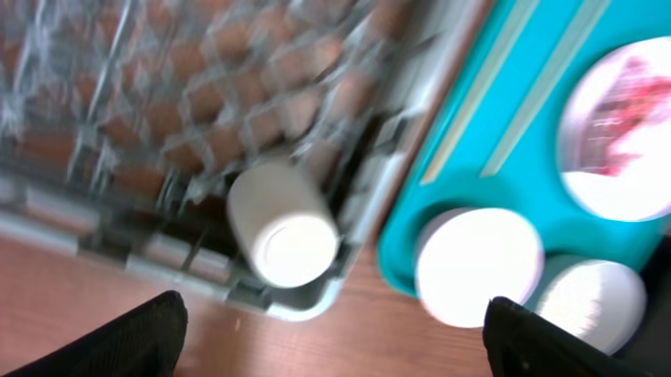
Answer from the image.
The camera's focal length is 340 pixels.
> Operator question: is the teal plastic serving tray at (525, 190) to the gripper's left in this view? Answer yes or no.
No.
> Compute the distance between the fingertips and the grey dish rack at (124, 156). Answer in cm. Digits only.
25.4
> Compute the distance along the gripper's forward axis from the finger tips to the teal plastic serving tray at (525, 190). Answer in cm. Digits only.
25.0
